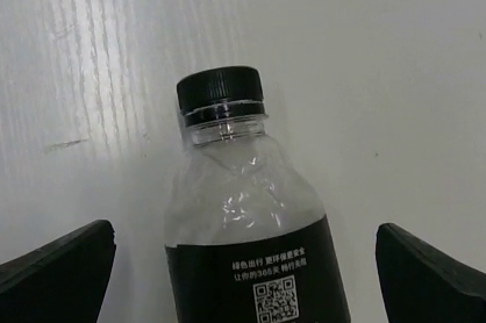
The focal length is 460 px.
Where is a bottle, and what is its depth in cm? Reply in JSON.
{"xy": [264, 318], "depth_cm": 14.2}
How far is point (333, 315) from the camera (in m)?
0.154
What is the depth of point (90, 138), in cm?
18.3
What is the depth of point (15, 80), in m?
0.175
